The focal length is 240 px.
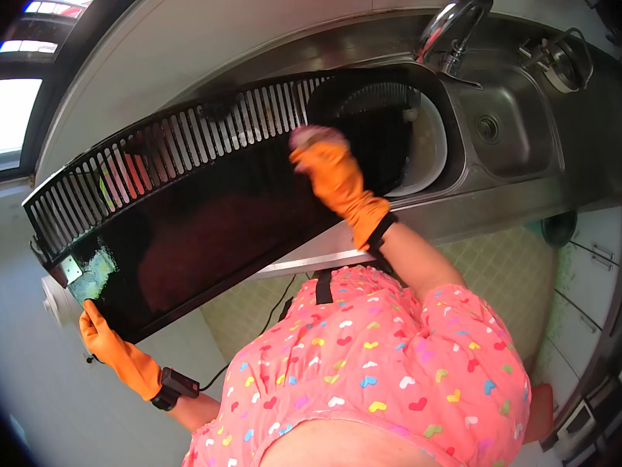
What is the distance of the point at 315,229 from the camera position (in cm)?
49.9

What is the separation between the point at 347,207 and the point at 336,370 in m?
0.28

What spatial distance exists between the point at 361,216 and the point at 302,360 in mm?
261

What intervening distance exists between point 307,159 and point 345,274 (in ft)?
0.90

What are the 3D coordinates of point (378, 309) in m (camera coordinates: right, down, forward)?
(0.081, 0.092, 0.270)

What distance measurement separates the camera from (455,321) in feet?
0.73

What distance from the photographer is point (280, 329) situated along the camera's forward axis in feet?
1.07

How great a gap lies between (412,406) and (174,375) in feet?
1.10

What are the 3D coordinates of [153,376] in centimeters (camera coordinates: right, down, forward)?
(-24.5, 22.1, 25.9)

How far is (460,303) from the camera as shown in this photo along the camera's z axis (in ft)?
0.82

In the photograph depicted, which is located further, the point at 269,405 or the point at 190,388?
the point at 190,388

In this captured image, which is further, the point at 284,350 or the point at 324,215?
the point at 324,215

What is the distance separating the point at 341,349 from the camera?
23.0cm

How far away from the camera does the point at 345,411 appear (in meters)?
0.16

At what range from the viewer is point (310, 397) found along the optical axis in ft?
0.61

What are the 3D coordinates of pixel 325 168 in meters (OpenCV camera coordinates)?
(0.024, -0.107, 0.382)

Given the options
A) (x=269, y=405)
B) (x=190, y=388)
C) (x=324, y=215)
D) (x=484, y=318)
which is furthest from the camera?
(x=324, y=215)

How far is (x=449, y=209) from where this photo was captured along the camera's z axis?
0.48m

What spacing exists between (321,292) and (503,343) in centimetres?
34.9

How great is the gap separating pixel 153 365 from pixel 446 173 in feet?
2.40

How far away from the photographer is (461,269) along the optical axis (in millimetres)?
1204

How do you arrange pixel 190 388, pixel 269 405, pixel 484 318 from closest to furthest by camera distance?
pixel 269 405 < pixel 484 318 < pixel 190 388

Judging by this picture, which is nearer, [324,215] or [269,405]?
[269,405]
